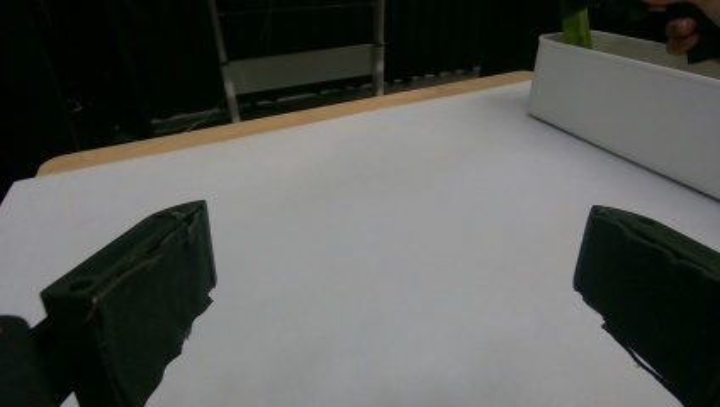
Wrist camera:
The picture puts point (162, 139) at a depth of 47.3 cm.
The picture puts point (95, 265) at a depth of 6.2 cm.
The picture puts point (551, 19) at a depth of 123.8 cm.
